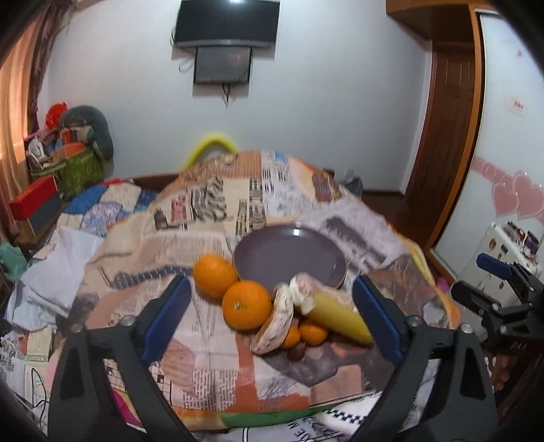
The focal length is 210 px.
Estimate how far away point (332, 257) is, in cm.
36.7
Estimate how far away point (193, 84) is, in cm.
120.7
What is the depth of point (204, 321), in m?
0.24
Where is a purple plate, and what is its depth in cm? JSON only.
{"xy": [272, 254], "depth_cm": 37.3}
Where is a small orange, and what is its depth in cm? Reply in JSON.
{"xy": [246, 304], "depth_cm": 23.3}
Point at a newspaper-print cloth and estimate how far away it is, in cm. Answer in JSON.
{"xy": [210, 378], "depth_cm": 17.5}
